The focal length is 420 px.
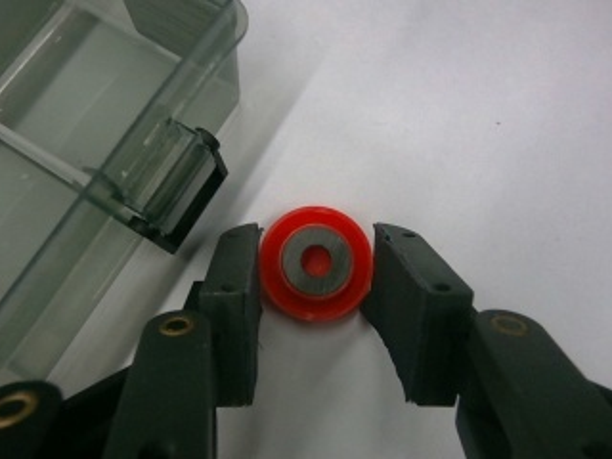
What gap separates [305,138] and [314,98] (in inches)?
0.53

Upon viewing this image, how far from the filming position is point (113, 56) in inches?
4.78

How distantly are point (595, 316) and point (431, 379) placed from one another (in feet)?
0.243

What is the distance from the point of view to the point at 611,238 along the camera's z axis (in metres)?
0.124

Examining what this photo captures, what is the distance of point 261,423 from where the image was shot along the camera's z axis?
0.343ft

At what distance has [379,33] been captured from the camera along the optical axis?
133 millimetres

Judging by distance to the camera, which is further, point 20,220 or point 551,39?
point 551,39

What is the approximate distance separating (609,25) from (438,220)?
0.091m

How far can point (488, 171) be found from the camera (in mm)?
126

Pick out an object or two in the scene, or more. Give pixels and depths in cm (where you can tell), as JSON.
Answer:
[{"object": "white table covering", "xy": [498, 115], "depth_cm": 13.0}, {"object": "clear smoky plastic compartment box", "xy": [21, 180]}]

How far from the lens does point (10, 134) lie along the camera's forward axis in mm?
99

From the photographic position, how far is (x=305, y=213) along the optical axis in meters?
0.094

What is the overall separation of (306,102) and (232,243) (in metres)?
0.058

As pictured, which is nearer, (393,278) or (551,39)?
(393,278)

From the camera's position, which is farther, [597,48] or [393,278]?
[597,48]

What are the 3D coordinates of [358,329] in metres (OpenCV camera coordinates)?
(0.014, 0.027, 0.112)

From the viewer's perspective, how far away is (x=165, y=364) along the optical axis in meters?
0.057

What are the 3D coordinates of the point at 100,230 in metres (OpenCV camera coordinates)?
(-0.040, 0.000, 0.078)
